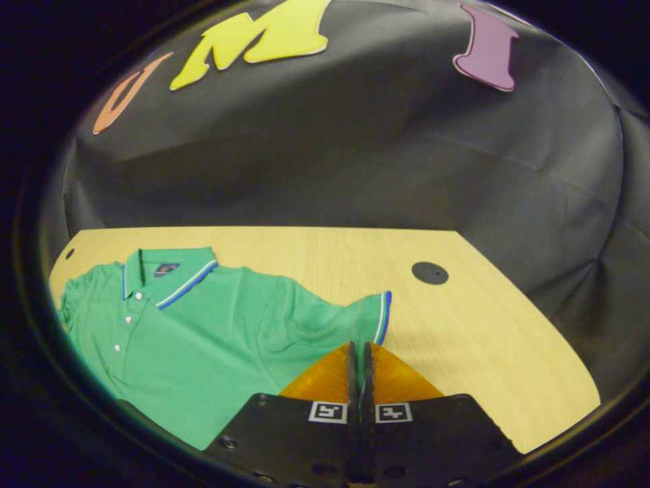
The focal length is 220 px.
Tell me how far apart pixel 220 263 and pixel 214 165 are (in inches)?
8.51

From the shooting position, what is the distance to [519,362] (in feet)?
0.415

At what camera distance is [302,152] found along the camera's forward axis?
1.092ft

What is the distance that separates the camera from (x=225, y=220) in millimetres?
430

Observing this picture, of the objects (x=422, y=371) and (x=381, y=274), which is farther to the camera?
(x=381, y=274)

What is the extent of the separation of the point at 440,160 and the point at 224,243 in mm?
399

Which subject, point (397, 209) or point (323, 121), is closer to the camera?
point (323, 121)

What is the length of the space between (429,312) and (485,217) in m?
0.292

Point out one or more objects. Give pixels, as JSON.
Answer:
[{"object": "sleeve", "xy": [361, 318]}]

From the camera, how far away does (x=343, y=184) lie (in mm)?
366

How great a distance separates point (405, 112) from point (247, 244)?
0.346m

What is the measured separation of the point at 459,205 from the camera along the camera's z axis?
0.359 meters

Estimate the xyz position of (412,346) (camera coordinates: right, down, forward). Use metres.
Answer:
(0.080, 0.112, 0.174)

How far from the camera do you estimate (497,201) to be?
32.1 cm

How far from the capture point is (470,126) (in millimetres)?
257

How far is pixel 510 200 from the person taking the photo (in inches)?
12.05

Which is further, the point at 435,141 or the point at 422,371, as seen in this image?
the point at 435,141

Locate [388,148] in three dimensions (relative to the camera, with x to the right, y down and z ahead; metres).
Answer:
(0.097, -0.181, 0.315)
